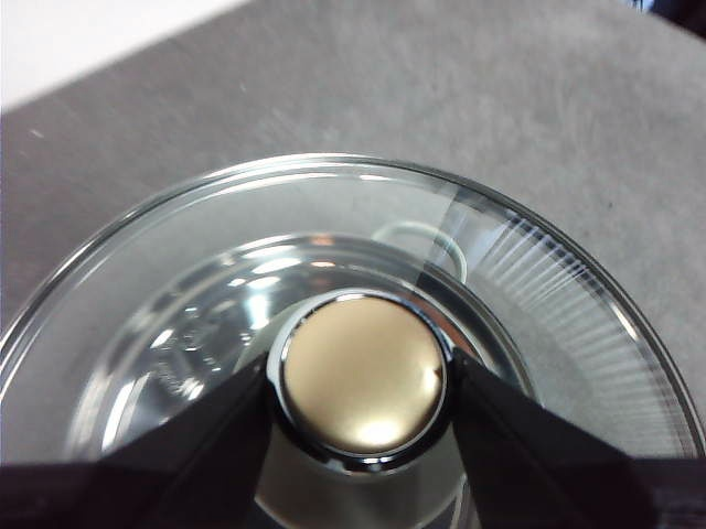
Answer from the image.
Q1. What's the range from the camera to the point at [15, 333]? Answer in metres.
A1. 0.179

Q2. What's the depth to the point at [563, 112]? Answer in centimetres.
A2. 60.5

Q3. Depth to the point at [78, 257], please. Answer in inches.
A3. 7.5

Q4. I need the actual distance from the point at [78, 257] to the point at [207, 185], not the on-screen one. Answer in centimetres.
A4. 5.6

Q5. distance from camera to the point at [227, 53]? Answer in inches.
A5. 24.3

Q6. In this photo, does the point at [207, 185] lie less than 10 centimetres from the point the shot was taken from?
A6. No.

